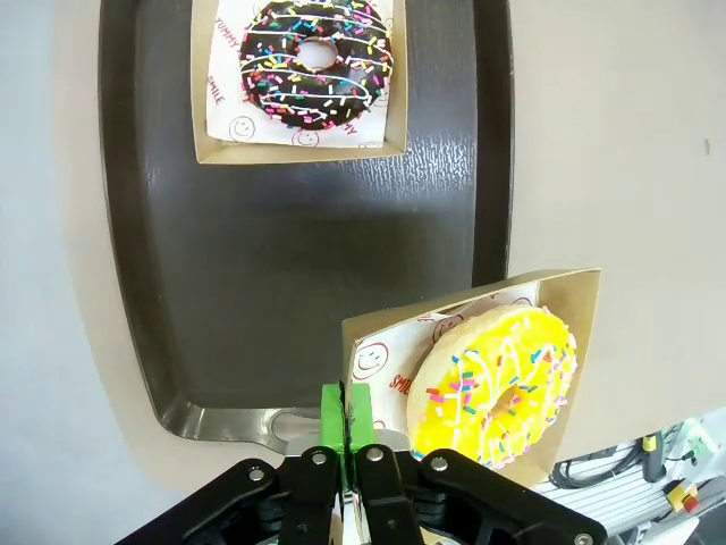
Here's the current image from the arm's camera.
the point at 436,435 camera distance (inches) ... 6.2
the point at 35,58 camera distance (inches) ... 9.2
the point at 82,169 camera distance (inches) ... 10.7
the point at 317,393 camera distance (inches) ... 13.7
the point at 111,194 camera distance (inches) ... 10.6
the point at 75,53 camera distance (inches) ... 9.4
Euclidean distance the point at 317,393 to the point at 75,53 (inches) ... 14.0
